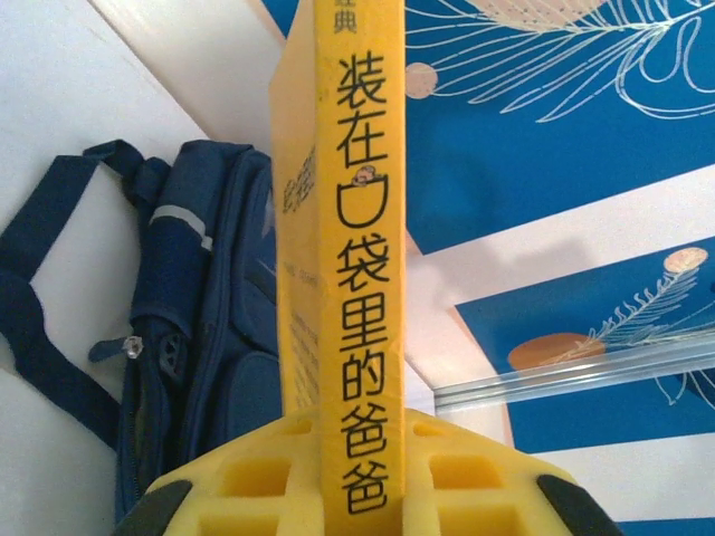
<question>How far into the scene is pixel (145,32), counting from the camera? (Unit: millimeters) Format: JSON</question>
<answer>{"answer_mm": 387}</answer>
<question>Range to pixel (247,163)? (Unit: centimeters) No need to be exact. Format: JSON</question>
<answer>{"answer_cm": 39}</answer>
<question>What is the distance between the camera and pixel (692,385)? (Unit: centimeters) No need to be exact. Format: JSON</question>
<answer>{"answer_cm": 71}</answer>
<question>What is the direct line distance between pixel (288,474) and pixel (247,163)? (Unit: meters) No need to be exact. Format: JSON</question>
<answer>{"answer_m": 0.36}</answer>
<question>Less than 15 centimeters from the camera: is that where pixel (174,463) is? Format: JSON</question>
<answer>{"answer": false}</answer>
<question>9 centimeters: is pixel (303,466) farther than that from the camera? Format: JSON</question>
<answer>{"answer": false}</answer>
